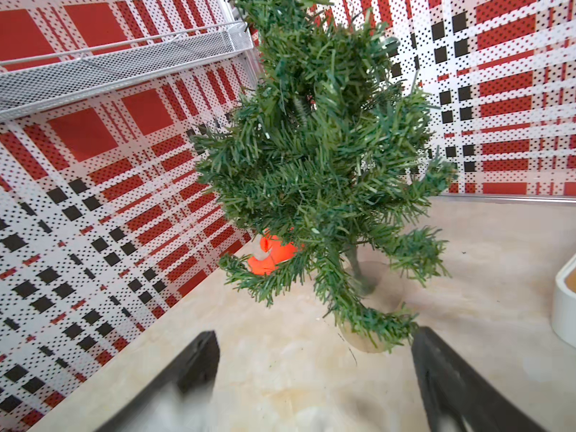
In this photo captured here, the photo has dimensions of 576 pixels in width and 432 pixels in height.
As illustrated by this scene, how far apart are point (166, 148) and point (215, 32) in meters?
0.269

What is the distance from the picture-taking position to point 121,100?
502mm

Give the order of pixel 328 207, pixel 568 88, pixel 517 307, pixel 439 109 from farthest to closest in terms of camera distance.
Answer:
pixel 439 109 → pixel 568 88 → pixel 517 307 → pixel 328 207

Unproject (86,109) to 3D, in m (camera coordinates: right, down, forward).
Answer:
(-0.358, -0.179, 0.472)

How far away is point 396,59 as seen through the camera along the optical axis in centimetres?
43.3

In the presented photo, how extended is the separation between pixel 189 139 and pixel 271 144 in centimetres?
44.7

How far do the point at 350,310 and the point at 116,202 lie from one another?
52.1 cm

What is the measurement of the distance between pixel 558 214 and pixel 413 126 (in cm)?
36.1

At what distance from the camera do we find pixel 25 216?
439 mm

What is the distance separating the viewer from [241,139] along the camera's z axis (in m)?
0.190

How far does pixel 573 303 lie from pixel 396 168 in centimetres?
20.1

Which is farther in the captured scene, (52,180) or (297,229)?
(52,180)

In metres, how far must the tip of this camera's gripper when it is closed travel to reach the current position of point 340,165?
0.115

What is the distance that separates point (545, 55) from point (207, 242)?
0.712 meters

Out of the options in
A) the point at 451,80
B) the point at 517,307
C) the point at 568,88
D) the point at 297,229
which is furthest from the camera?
the point at 451,80

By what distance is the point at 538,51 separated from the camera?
30.5cm

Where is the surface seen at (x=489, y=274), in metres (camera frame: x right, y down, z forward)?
(0.263, 0.072, 0.290)

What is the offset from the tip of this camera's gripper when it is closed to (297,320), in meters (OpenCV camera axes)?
(0.006, 0.098, 0.273)

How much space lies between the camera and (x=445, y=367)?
7.0 cm

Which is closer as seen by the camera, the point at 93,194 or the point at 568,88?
the point at 568,88

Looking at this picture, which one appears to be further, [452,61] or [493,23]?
[452,61]

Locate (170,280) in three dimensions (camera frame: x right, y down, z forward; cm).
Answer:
(-26.7, 13.9, 58.9)

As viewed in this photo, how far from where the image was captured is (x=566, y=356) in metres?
0.198

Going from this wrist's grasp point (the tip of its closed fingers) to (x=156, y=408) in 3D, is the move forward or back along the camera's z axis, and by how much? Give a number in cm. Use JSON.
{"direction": "back", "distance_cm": 2.9}

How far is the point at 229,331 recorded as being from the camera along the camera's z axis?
1.341 feet

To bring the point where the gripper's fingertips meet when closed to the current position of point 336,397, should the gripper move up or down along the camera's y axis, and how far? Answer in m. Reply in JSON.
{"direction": "down", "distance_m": 0.134}

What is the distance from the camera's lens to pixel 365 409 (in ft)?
0.783
